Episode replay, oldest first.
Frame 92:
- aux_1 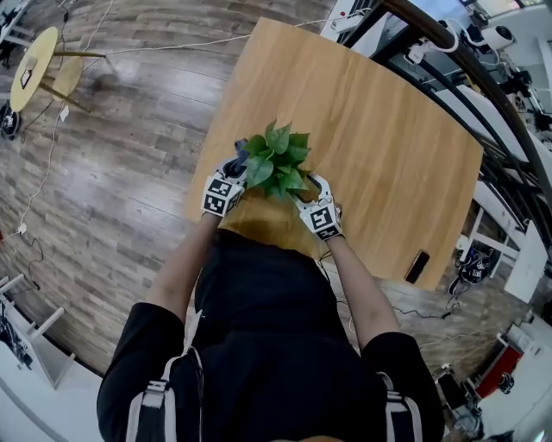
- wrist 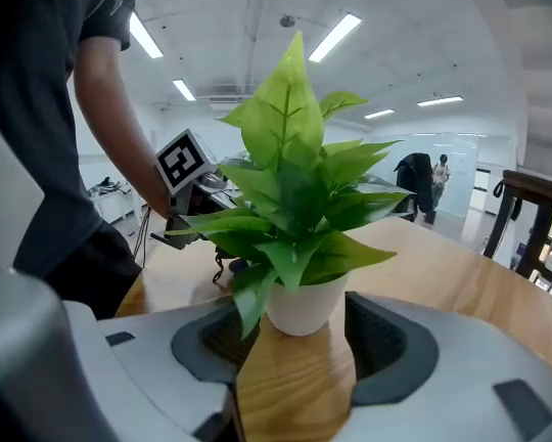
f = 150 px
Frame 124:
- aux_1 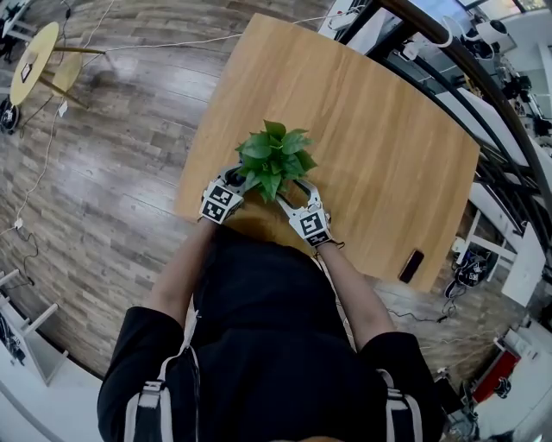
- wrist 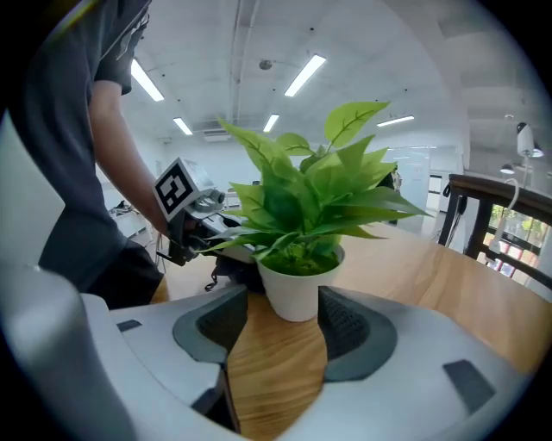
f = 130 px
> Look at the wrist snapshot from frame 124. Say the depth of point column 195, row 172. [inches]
6.7
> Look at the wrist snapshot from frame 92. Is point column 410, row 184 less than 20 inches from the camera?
no
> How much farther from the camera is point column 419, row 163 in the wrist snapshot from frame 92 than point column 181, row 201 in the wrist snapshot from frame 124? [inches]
38.2
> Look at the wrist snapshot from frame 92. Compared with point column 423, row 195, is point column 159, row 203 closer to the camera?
yes
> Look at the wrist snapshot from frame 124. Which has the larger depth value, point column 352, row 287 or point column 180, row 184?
point column 352, row 287
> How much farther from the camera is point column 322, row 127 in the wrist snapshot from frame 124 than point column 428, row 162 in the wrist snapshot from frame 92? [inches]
144.6
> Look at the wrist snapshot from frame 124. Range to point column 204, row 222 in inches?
6.5
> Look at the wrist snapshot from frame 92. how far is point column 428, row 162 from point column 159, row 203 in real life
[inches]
80.7
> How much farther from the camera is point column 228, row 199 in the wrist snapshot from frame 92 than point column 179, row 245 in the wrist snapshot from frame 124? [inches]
2.9
